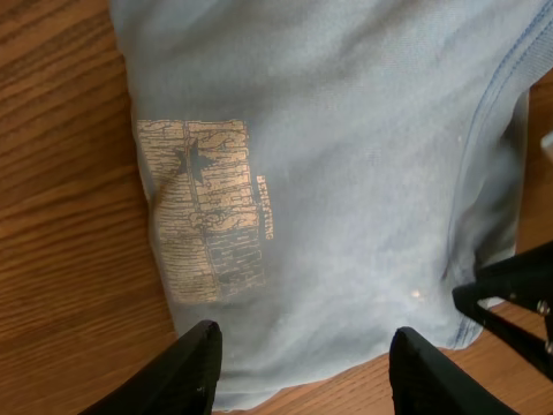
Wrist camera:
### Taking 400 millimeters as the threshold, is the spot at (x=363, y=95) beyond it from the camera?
no

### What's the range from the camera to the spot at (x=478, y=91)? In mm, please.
Approximately 191 millimeters.

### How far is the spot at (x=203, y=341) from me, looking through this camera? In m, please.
It's 0.082 meters away.

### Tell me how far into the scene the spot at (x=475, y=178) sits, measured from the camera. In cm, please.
Looks like 21.9 centimeters.

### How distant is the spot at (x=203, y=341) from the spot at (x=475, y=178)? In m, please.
About 0.200 meters.

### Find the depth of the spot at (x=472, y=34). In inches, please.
The camera is 6.9 inches from the spot at (x=472, y=34).

